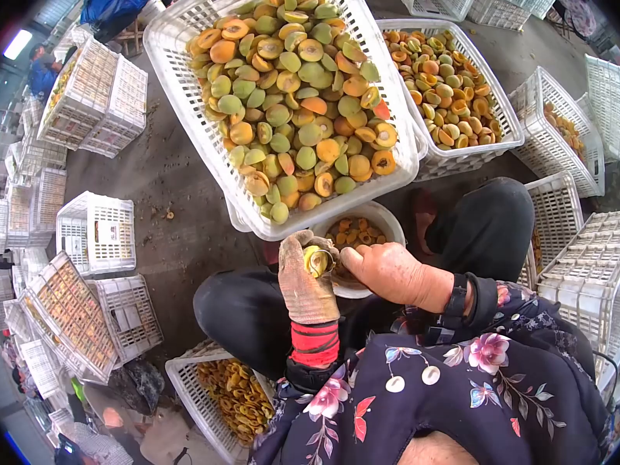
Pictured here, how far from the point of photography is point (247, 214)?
442mm

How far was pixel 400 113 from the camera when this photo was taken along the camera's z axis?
37.3cm

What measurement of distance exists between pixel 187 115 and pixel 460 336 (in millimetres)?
549

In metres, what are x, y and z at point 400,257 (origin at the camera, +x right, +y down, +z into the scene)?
(0.126, 0.035, 0.314)

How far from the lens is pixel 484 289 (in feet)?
0.824

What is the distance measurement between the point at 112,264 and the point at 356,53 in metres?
1.126

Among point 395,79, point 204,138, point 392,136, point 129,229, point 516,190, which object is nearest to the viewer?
point 516,190

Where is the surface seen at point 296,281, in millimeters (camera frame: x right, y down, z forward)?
(-18, 63, 304)

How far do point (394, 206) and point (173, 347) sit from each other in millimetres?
1123

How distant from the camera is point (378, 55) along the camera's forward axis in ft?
1.028

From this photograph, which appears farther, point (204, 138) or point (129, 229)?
point (129, 229)

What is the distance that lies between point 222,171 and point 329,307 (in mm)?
296

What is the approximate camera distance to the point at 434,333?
0.899ft

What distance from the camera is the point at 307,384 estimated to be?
292mm

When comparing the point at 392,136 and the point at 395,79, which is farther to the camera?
the point at 392,136

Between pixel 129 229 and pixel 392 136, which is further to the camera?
pixel 129 229

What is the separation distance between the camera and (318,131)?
0.429m

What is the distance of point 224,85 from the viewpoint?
0.357 m

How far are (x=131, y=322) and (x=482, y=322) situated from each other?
1.135 metres

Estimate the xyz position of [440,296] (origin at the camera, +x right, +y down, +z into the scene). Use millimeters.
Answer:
(176, 86, 278)

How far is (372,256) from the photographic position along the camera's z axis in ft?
1.038

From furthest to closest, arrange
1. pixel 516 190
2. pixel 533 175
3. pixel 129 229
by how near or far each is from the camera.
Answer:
pixel 129 229, pixel 533 175, pixel 516 190

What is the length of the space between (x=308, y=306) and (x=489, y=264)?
304 mm
